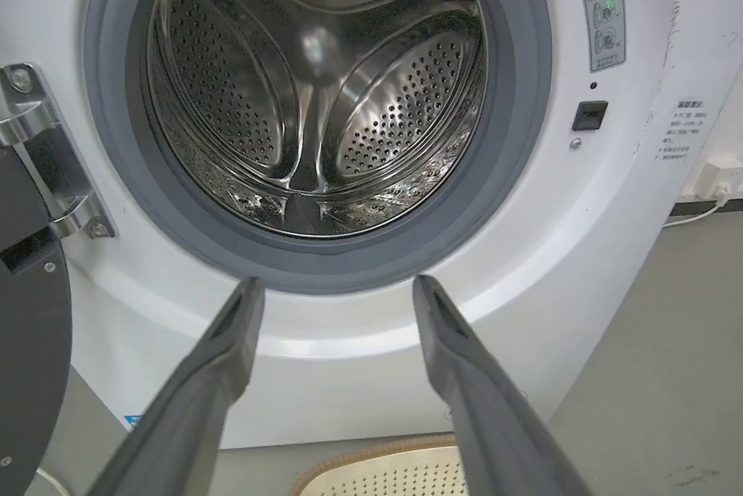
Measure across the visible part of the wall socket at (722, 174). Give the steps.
Physical span ≈ 11.4 cm
Edge pixels: (710, 200), (731, 157)
Apparent span = √((731 − 710)² + (200 − 157)²) = 48 px
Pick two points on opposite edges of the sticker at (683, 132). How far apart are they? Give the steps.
Physical span ≈ 4.7 cm
Edge pixels: (674, 160), (696, 99)
Apparent span = √((696 − 674)² + (160 − 99)²) = 65 px
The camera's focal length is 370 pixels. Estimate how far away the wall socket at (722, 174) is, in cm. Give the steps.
Depth = focal length × physical span / apparent span = 370 × 11.4 / 48 = 87.9 cm
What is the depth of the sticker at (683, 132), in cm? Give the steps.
Depth = focal length × physical span / apparent span = 370 × 4.7 / 65 = 26.8 cm
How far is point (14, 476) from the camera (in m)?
0.287
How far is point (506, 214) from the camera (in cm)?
34.3
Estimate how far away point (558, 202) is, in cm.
33.5
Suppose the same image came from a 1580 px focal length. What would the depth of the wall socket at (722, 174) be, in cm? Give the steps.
Depth = focal length × physical span / apparent span = 1580 × 11.4 / 48 = 375.2 cm
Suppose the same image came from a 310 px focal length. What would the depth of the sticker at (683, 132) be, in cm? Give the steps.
Depth = focal length × physical span / apparent span = 310 × 4.7 / 65 = 22.4 cm
